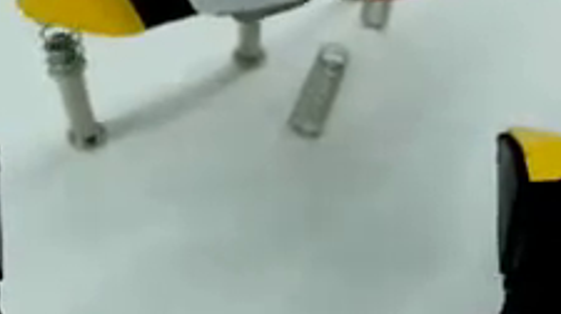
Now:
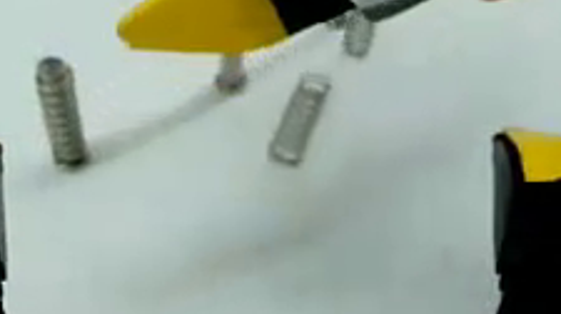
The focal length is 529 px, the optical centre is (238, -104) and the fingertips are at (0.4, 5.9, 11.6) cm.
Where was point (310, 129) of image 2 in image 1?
[330, 101]
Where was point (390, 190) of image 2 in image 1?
[407, 161]
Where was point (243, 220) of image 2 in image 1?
[258, 193]
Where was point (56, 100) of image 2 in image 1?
[67, 80]
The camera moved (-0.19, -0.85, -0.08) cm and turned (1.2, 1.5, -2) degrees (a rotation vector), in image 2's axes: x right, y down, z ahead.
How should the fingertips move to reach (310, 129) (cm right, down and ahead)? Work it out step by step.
Same point in image 1: (330, 101)
Lens distortion: too large to triangulate
Depth by eye ≈ 23.0 cm
Right of the camera ≈ 3.4 cm
Down from the camera ≈ 11.0 cm
Offset = (right, down, depth) − fingertips = (3.4, 11.0, 23.0) − (0.4, 5.9, 11.6) = (3.0, 5.1, 11.4) cm
Would closing now pinch that exact spot? no
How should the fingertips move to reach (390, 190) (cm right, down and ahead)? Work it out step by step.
Same point in image 1: (407, 161)
Lens distortion: too large to triangulate
Depth by eye ≈ 19.8 cm
Right of the camera ≈ 6.6 cm
Down from the camera ≈ 12.8 cm
Offset = (right, down, depth) − fingertips = (6.6, 12.8, 19.8) − (0.4, 5.9, 11.6) = (6.2, 6.9, 8.2) cm
Would closing now pinch that exact spot? no
